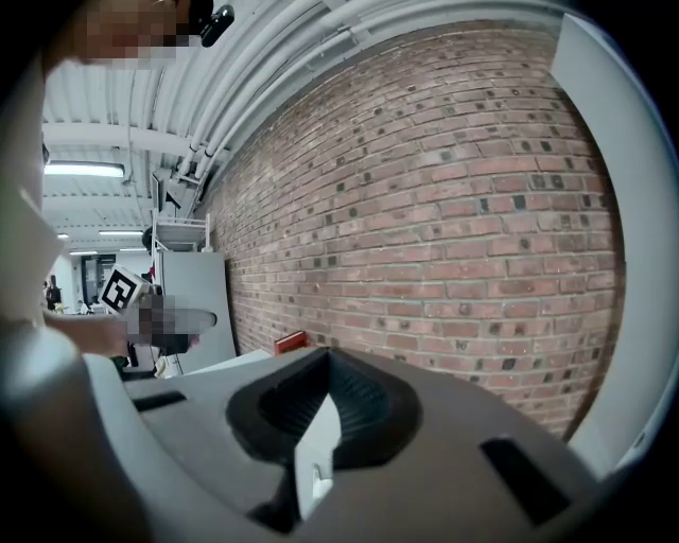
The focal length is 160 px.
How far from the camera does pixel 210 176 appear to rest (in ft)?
5.566

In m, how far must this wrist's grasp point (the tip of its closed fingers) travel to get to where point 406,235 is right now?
0.466

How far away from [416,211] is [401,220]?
5.4cm

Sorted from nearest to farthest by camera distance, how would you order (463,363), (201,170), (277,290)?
(463,363) < (277,290) < (201,170)

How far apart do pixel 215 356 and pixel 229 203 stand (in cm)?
133.6

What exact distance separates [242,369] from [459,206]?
1.859 feet

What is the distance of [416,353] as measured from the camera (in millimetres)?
467

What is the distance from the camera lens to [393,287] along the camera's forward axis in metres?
0.509

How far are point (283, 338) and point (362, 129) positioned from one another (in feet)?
3.101

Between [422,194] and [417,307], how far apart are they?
35.3 centimetres

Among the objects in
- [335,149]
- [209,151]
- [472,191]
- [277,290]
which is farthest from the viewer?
[209,151]

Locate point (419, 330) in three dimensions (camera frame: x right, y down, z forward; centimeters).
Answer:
(27.4, 19.1, 46.2)

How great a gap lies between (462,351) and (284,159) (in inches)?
46.61

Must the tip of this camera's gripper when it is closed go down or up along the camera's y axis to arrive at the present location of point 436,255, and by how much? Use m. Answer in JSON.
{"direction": "up", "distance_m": 0.101}

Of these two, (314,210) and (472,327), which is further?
(314,210)

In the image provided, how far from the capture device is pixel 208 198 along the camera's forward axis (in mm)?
1734

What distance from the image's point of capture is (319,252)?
677mm

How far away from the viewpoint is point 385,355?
0.528m

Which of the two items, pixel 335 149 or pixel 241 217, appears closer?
pixel 335 149

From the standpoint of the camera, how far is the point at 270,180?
2.849 feet

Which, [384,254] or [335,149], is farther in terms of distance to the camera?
[335,149]

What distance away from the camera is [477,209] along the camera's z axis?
0.347 meters

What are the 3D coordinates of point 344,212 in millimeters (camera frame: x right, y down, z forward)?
(38, -226, 596)

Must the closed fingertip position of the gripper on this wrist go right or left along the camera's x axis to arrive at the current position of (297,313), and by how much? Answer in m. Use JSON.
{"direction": "left", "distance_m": 0.178}

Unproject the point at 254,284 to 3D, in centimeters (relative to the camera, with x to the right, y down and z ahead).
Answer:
(-54.2, 9.3, 101.5)

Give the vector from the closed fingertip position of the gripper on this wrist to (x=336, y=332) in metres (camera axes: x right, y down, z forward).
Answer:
(0.018, 0.206, 0.543)

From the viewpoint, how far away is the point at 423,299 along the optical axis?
45.4 cm
